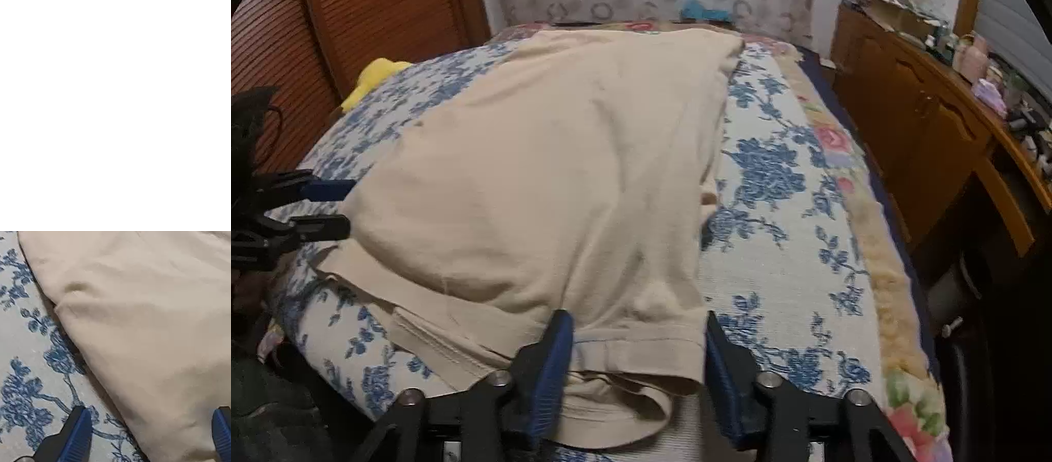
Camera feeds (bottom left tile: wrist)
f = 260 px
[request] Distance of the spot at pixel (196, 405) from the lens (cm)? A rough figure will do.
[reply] 12 centimeters
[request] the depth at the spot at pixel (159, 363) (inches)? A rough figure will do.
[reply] 5 inches
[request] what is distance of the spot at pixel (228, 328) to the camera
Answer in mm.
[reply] 147 millimeters
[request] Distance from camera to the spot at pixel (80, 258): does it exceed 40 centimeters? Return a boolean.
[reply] False
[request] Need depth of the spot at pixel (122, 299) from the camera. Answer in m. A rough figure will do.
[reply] 0.16 meters
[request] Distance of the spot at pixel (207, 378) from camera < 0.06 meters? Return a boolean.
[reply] False
